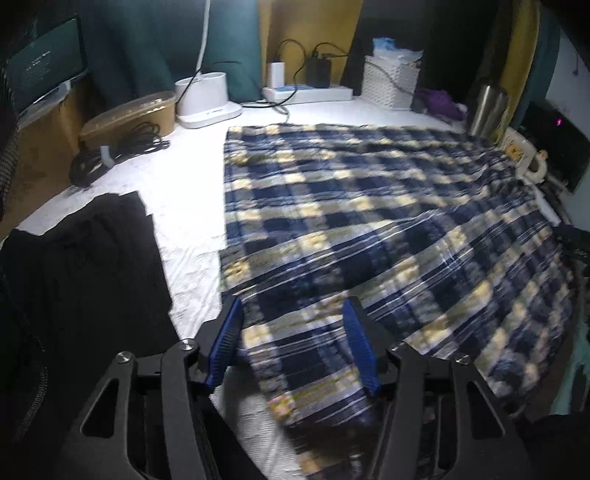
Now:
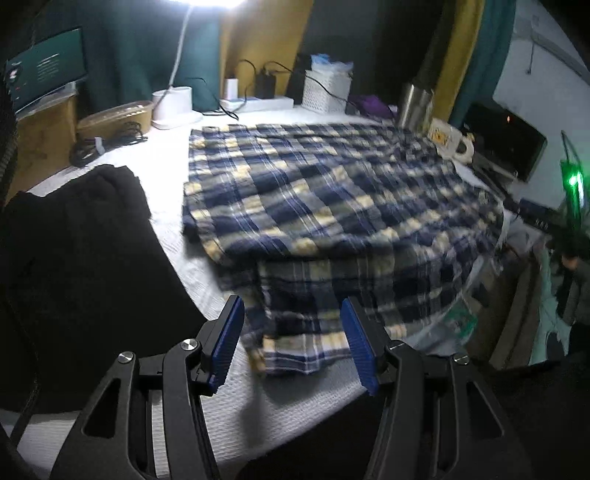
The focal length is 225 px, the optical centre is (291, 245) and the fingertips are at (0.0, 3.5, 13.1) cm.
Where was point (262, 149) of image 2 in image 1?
[330, 170]
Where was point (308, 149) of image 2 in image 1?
[389, 170]
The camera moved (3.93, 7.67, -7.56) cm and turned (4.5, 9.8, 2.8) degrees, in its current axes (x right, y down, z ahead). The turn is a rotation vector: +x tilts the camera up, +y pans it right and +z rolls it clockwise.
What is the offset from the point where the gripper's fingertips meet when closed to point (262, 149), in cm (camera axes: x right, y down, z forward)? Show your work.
Same point in image 1: (330, 170)
Lens distortion: too large to triangulate
Depth ≈ 28.7 cm
Right of the camera ≈ -3.9 cm
Down from the camera ≈ -13.1 cm
From the fingertips = (right, down, depth) − fingertips = (-3.9, -13.1, 28.7) − (0.0, 3.5, 13.1) = (-3.9, -16.6, 15.6) cm
Between the fingers? no
